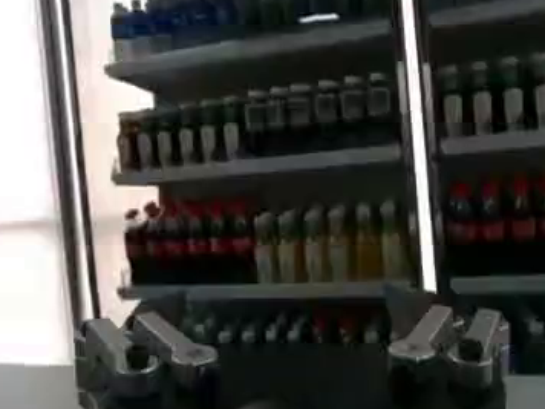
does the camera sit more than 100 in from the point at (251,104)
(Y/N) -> N.
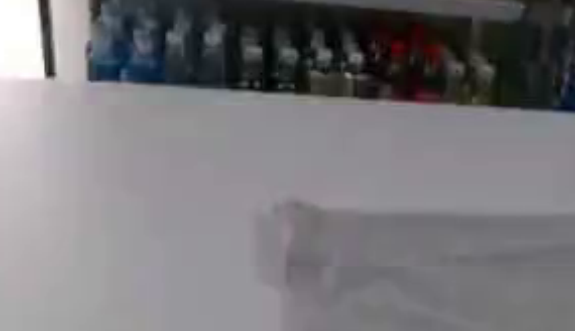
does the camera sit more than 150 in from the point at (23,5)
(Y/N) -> N.
